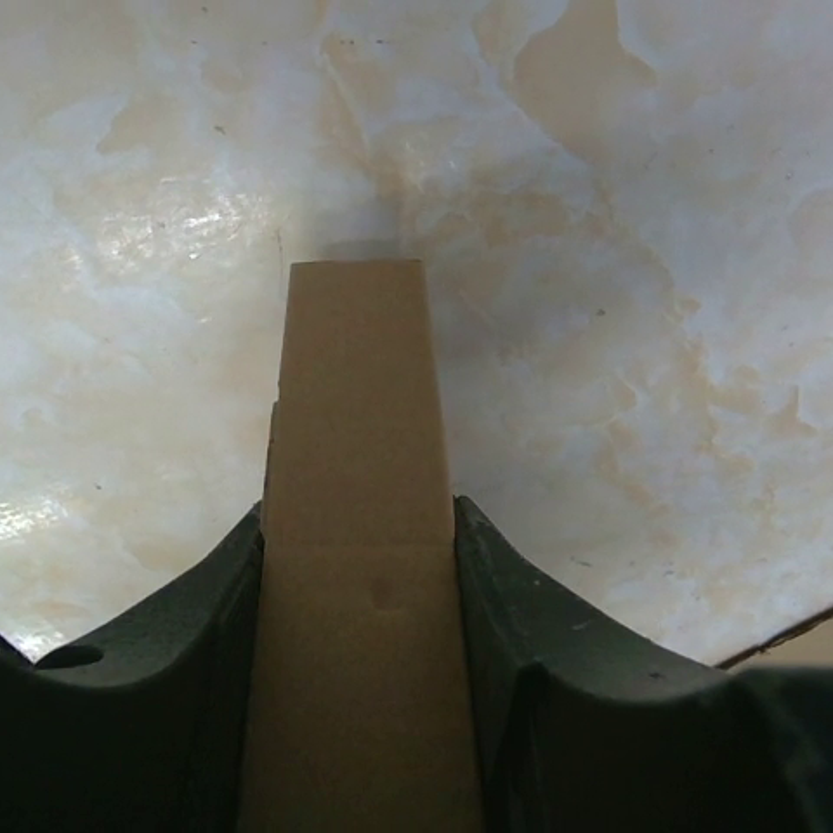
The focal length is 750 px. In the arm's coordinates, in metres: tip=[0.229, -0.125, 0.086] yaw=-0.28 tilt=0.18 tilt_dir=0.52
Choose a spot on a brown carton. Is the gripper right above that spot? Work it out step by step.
Brown carton: pixel (361, 747)
Where the gripper would land: (331, 302)
Offset right in the image ≈ -0.007 m (measured parallel to the ground, though from here the point appears right of the landing spot)
Offset up in the image ≈ 0.015 m (measured parallel to the ground, though from here the point appears below the landing spot)
Image right, in the arm's axes = (cos(yaw), sin(yaw)) = (cos(-0.28), sin(-0.28)) = (0.961, -0.276)
Image up, in the arm's axes = (-sin(yaw), cos(yaw)) = (0.276, 0.961)
Move = offset right · image right + offset up · image up = -0.007 · (0.961, -0.276) + 0.015 · (0.276, 0.961) = (-0.003, 0.016) m
Target = tip + move = (0.229, -0.125) + (-0.003, 0.016) = (0.226, -0.109) m
Distance to move = √((-0.003)² + 0.016²) = 0.016 m
Lined up (within 0.02 m)? 0.016 < 0.02, so yes
